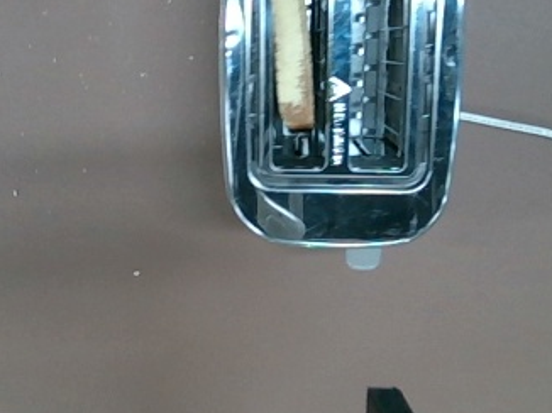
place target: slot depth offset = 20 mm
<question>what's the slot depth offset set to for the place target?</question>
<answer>The slot depth offset is 20 mm.</answer>
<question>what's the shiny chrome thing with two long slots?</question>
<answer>a toaster</answer>
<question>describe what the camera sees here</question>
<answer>A top-down view of a shiny metal toaster with a slice of bread in its left slot, sitting on a plain brownish surface with a few crumbs.</answer>
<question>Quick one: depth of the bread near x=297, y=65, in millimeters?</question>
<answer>396</answer>
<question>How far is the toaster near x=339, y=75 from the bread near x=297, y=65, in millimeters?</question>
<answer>42</answer>
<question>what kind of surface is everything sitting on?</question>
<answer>It's a plain, matte brownish surface with a few small light specks on it.</answer>
